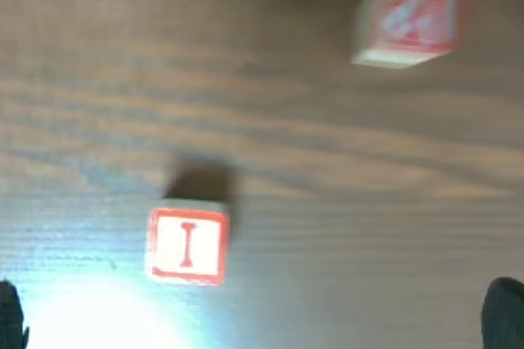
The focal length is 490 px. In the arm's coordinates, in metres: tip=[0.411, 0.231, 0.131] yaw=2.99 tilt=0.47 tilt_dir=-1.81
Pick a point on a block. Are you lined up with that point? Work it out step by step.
Block: at (190, 222)
Spot straight below the gripper: (232, 222)
Gap right in the image ≈ -0.018 m
Gap up in the image ≈ 0.004 m
Image right, in the arm's axes = (cos(yaw), sin(yaw)) = (cos(2.99), sin(2.99)) = (-0.989, 0.151)
Image up, in the arm's axes = (-sin(yaw), cos(yaw)) = (-0.151, -0.989)
Move = gap right × image right + gap up × image up = -0.018 × (-0.989, 0.151) + 0.004 × (-0.151, -0.989) = (0.017, -0.007) m
Goal = tip + move = (0.411, 0.231) + (0.017, -0.007) = (0.428, 0.224) m
Length of the move = √(0.017² + (-0.007)²) = 0.018 m
Lined up (within 0.02 m)? 0.018 < 0.02, so yes
